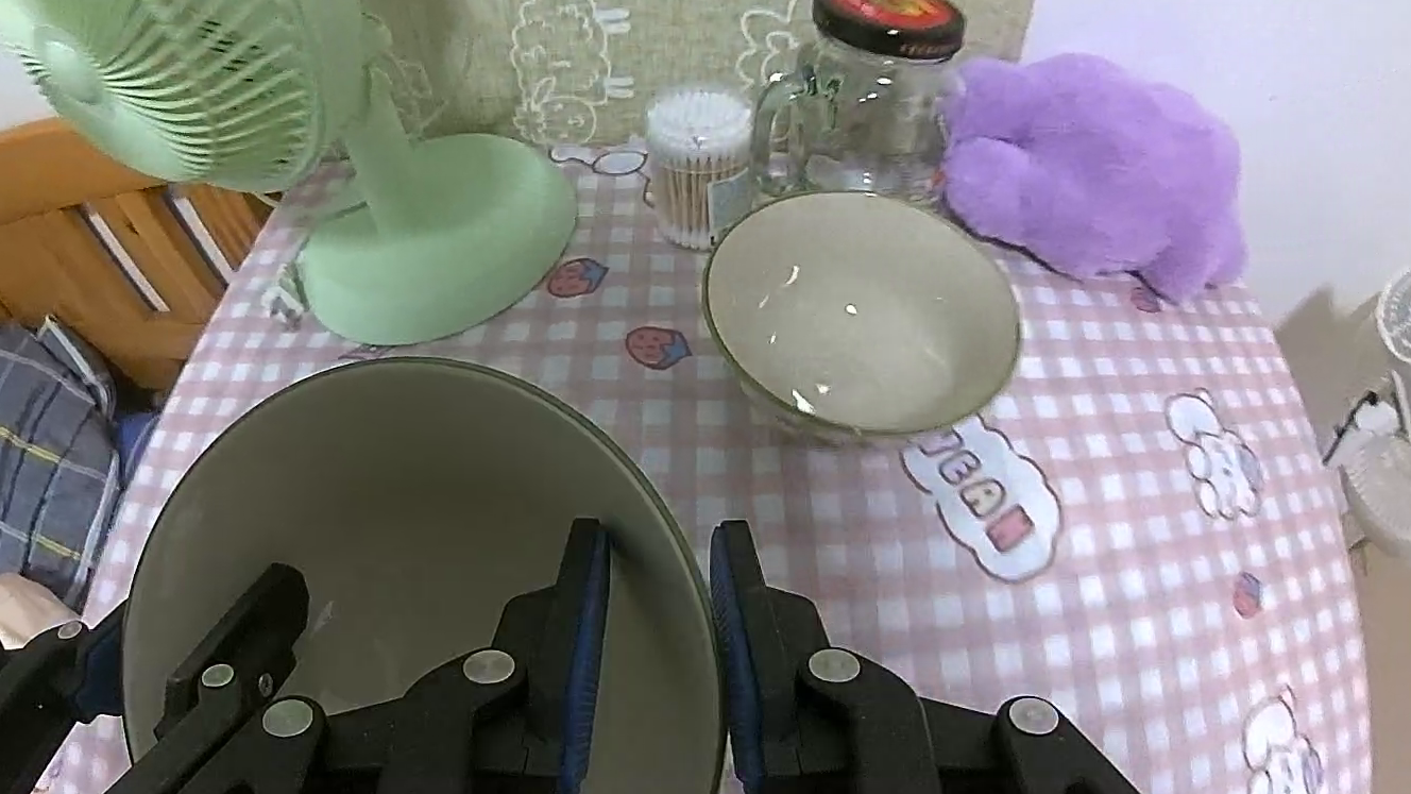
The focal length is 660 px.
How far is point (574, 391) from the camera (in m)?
0.305
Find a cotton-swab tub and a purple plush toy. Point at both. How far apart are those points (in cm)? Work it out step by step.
Cotton-swab tub: at (699, 169), depth ≈ 31.1 cm
Purple plush toy: at (1098, 169), depth ≈ 28.7 cm
Difference across the image ≈ 22.2 cm
Depth difference = 31.1 - 28.7 = 2.4 cm
Distance = √(difference across the image² + depth difference²) = √(22.2² + 2.4²) = 22.3 cm
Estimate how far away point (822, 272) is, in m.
0.280
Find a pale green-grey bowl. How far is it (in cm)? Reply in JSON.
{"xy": [407, 499], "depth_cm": 14.0}
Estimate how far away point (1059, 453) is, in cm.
26.7
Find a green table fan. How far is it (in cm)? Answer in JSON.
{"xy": [237, 73], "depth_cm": 15.9}
